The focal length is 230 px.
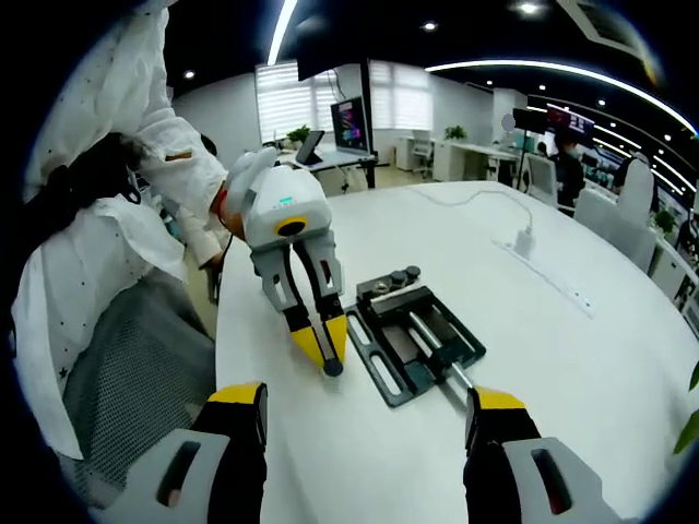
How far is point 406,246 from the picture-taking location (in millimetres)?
448

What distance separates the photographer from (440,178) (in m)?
3.399

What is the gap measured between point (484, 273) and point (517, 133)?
3749 millimetres

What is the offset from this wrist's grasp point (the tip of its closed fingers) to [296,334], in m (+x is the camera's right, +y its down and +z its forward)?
(-0.061, -0.008, 0.077)

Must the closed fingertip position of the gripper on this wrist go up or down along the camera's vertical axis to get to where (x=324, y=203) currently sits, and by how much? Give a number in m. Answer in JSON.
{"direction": "up", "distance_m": 0.120}

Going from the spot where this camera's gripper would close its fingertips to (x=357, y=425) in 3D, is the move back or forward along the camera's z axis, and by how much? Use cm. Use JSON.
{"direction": "forward", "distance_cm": 6.4}

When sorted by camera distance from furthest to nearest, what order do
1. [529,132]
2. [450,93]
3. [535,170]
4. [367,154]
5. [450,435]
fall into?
[450,93] > [529,132] > [535,170] > [367,154] > [450,435]

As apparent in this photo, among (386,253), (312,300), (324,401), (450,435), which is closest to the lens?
(450,435)

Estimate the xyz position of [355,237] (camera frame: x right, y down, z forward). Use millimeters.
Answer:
(-8, -82, 487)

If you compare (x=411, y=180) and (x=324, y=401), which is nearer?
(x=324, y=401)

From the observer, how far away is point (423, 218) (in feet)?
1.817

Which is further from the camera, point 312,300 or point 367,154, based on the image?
point 367,154

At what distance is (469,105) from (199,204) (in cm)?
610.8

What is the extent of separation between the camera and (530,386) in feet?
0.635

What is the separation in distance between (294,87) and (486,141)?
4.677 m

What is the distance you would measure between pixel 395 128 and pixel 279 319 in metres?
4.917

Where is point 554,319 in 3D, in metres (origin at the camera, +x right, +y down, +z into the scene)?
(0.309, 0.069, 0.267)

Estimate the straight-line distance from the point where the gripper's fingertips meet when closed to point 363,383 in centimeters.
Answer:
11.6

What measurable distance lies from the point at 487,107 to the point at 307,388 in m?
6.670

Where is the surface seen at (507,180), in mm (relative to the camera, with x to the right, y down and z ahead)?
(2366, -1525, 2930)

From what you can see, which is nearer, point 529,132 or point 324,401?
point 324,401

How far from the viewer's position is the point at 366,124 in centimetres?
71.2

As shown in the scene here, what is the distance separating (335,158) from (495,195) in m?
0.634

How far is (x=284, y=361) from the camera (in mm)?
252

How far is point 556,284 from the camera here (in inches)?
13.01

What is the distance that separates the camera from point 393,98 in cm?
364.5

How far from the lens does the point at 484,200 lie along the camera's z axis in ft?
2.270
